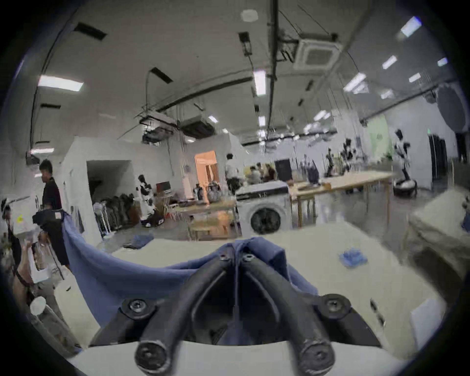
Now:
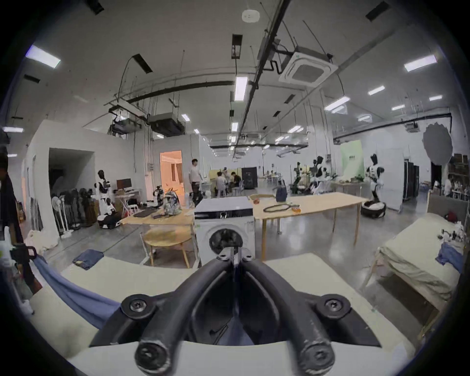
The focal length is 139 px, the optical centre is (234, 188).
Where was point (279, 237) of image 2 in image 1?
[315, 219]
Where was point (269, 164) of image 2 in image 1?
[301, 155]
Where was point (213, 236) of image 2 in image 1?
[254, 216]
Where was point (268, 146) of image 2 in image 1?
[298, 137]
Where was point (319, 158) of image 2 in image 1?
[348, 140]
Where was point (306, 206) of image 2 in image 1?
[336, 183]
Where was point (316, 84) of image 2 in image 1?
[330, 66]
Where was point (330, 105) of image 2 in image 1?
[348, 85]
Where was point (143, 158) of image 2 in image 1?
[179, 161]
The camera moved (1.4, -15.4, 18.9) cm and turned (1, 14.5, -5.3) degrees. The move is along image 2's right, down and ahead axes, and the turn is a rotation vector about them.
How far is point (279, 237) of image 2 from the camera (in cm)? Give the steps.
In image 1: (315, 219)
Lens distortion: too large to triangulate
Estimated depth ≈ 244.2 cm
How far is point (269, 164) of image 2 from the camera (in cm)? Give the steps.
In image 1: (301, 155)
Lens distortion: too large to triangulate
Estimated depth ≈ 805.9 cm
